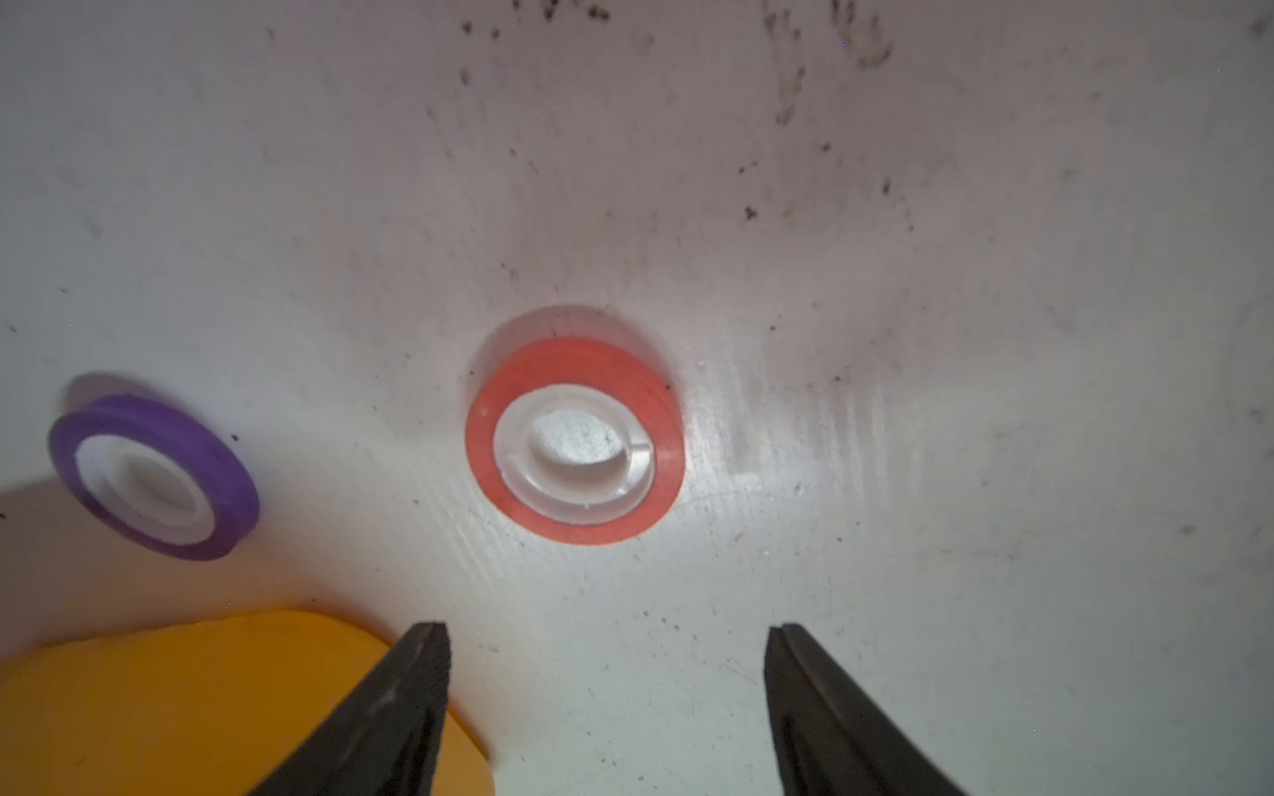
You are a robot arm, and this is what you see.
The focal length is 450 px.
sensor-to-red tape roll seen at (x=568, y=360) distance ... 10.3 centimeters
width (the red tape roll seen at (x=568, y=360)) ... 5.5 centimeters
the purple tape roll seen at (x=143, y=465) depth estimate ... 13.8 centimeters
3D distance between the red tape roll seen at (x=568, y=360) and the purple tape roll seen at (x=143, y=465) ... 14.3 centimeters
